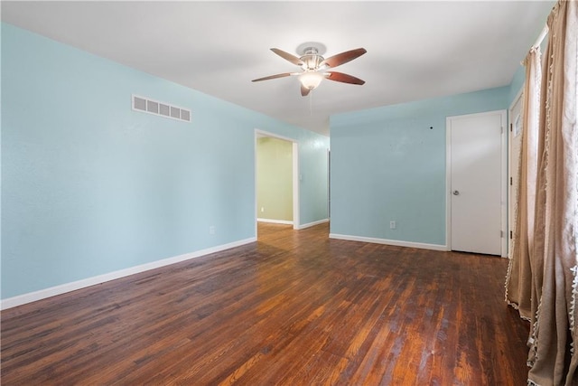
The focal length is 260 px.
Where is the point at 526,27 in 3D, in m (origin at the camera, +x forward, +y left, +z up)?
(2.30, -2.13, 1.48)

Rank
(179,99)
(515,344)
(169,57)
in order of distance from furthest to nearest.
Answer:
(179,99) → (169,57) → (515,344)

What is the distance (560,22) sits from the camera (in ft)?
4.55

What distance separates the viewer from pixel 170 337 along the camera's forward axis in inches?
72.6

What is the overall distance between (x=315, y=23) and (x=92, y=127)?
8.35 feet

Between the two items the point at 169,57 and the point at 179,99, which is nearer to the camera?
the point at 169,57

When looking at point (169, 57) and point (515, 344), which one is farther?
point (169, 57)

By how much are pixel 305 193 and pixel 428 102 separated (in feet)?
10.8

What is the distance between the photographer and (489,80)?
347 cm

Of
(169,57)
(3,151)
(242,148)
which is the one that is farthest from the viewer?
(242,148)

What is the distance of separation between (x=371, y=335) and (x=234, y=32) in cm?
278

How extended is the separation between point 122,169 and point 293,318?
2.57m

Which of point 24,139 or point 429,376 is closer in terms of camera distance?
point 429,376

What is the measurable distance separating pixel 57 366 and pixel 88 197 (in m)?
1.73

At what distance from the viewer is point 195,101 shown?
3832mm

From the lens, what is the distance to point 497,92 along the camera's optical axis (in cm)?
376

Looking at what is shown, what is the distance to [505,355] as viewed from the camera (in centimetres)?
163

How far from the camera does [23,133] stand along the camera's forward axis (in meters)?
2.34

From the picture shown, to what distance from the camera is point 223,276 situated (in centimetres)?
308

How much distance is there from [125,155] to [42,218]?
101 cm

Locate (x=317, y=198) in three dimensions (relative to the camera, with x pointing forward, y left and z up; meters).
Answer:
(6.99, -0.78, -0.15)

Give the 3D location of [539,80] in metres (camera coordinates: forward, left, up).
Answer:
(1.97, -1.92, 0.87)

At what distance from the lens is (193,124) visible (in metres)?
3.83
